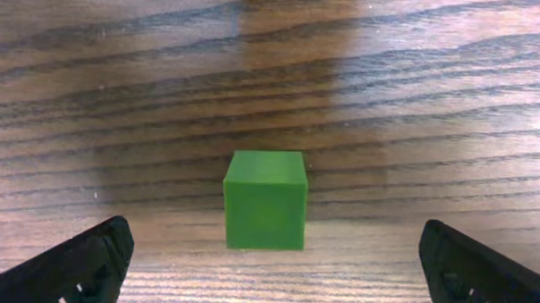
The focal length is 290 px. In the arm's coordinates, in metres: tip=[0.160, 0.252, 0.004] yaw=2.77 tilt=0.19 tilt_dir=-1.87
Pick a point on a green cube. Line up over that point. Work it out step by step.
Green cube: at (265, 200)
Where the gripper would land: (272, 234)
Error right in the image ≈ -0.002 m
Error up in the image ≈ 0.015 m
Image right, in the arm's axes = (cos(yaw), sin(yaw)) = (cos(2.77), sin(2.77)) = (-0.932, 0.363)
Image up, in the arm's axes = (-sin(yaw), cos(yaw)) = (-0.363, -0.932)
Move = error right · image right + error up · image up = -0.002 · (-0.932, 0.363) + 0.015 · (-0.363, -0.932) = (-0.004, -0.015) m
Goal = tip + move = (0.160, 0.252) + (-0.004, -0.015) = (0.156, 0.237) m
Distance to move = √((-0.004)² + (-0.015)²) = 0.016 m
Lined up before the move (within 0.02 m)? 0.016 < 0.02, so yes
